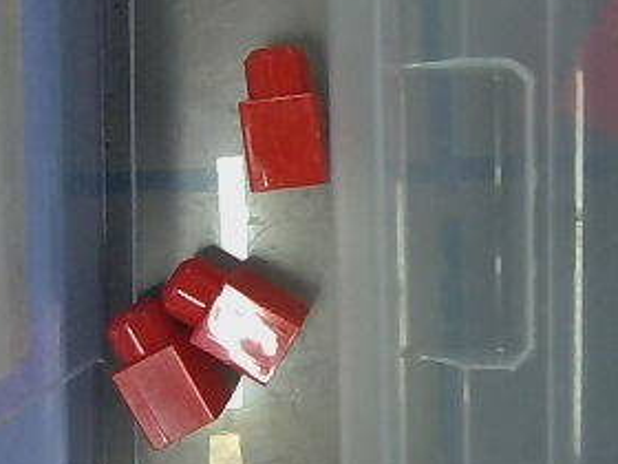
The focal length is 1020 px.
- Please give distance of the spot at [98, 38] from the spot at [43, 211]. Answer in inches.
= 3.4
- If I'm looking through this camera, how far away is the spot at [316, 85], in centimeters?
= 44.2
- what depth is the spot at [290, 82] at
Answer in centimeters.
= 41.3
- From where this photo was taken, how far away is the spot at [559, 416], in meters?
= 0.454
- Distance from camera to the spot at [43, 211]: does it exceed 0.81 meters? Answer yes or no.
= No.
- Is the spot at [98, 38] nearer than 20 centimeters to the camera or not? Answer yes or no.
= No.
